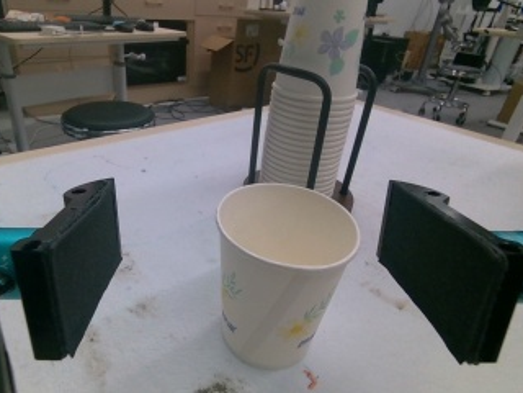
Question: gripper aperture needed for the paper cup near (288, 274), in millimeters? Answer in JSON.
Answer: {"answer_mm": 56}

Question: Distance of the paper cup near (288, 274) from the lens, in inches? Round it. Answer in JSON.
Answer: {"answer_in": 6}

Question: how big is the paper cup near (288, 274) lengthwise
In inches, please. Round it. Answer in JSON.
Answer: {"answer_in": 4}

